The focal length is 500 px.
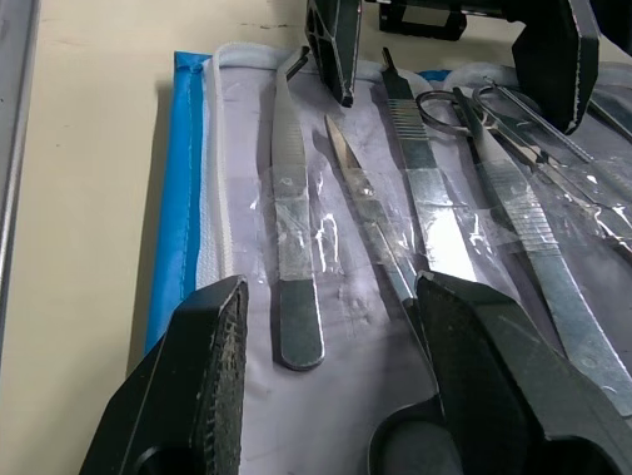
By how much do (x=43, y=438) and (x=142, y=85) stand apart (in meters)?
0.12

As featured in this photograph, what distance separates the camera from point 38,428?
9.1 cm

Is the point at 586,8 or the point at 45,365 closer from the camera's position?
the point at 45,365

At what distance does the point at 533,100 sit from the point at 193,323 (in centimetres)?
15.8

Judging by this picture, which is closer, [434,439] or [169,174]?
[434,439]

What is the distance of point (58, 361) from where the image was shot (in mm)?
100

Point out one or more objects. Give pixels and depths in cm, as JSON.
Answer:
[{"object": "scissors", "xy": [386, 253], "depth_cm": 12.2}]

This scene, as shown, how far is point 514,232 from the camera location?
0.13 metres

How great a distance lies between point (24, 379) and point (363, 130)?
0.12 meters

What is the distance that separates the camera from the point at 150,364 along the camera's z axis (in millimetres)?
69

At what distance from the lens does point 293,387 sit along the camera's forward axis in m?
0.10

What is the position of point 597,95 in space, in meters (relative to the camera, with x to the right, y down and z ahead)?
(0.106, -0.053, 0.192)

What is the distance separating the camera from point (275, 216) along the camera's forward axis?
127mm

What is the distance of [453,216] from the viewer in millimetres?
134

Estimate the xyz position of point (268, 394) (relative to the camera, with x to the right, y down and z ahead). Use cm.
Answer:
(-0.9, 3.1, 9.8)

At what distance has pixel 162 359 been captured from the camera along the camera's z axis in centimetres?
6.8
